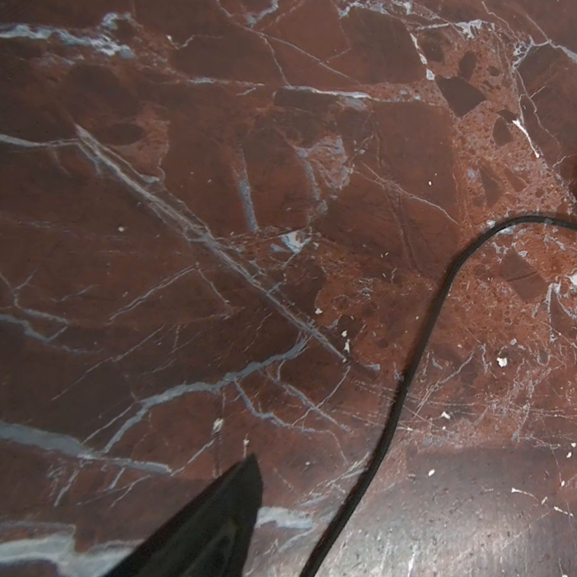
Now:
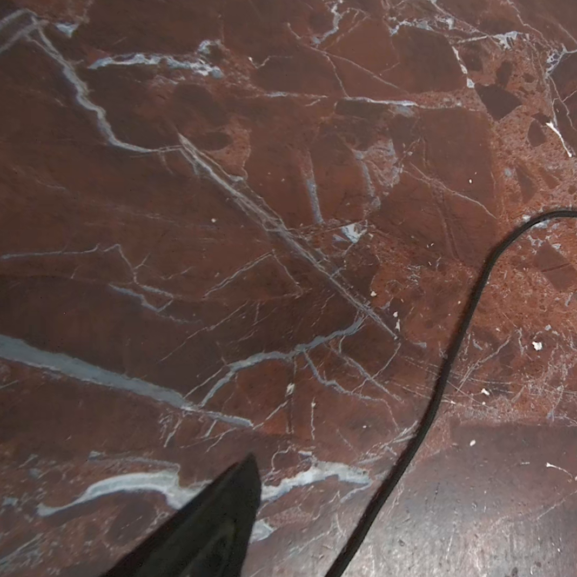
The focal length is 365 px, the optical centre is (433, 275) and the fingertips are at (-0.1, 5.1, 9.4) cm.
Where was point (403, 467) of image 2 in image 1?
[352, 507]
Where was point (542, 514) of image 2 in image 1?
[507, 544]
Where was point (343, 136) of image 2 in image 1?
[283, 131]
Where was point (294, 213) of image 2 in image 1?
[223, 219]
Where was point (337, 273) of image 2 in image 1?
[276, 288]
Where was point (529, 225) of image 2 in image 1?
[494, 231]
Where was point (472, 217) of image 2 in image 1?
[432, 223]
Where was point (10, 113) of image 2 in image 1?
out of view
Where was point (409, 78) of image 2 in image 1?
[361, 66]
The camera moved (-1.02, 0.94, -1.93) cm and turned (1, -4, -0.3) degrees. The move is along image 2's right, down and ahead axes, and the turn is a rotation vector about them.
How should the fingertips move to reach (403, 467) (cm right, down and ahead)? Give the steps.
Same point in image 1: (352, 507)
Lens distortion: small
Corrected for the turn = (352, 507) rotated by (-1, 4, 0.3) degrees = (376, 513)
Disparity in y = 513 - 467 = 46 px
Pixels from centre = 513 - 275 = 238 px
Depth = (focal length · move down - pixels from centre · move ahead) / disparity = (365 · 0.94 - 238 · (-1.93)) / 46 = (343.1 - (-459.34)) / 46 = 802.44 / 46 = 17.4 cm
Right of the camera ≈ -1.4 cm
Down from the camera ≈ 8.6 cm
Offset = (right, down, depth) - fingertips = (-1.4, 8.6, 17.4) - (-0.1, 5.1, 9.4) = (-1.3, 3.5, 8.0) cm
Would the fingertips close on that exact spot? no
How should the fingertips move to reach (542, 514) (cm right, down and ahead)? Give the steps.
Same point in image 1: (507, 544)
Lens distortion: small
Corrected for the turn = (507, 544) rotated by (-1, 4, 0.3) degrees = (534, 559)
Disparity in y = 559 - 514 = 45 px
Pixels from centre = 559 - 275 = 284 px
Depth = (focal length · move down - pixels from centre · move ahead) / disparity = (365 · 0.94 - 284 · (-1.93)) / 45 = (343.1 - (-548.12)) / 45 = 891.22 / 45 = 19.8 cm
Right of the camera ≈ 6.0 cm
Down from the camera ≈ 12.1 cm
Offset = (right, down, depth) - fingertips = (6.0, 12.1, 19.8) - (-0.1, 5.1, 9.4) = (6.1, 7.0, 10.4) cm
Would the fingertips close on that exact spot? no
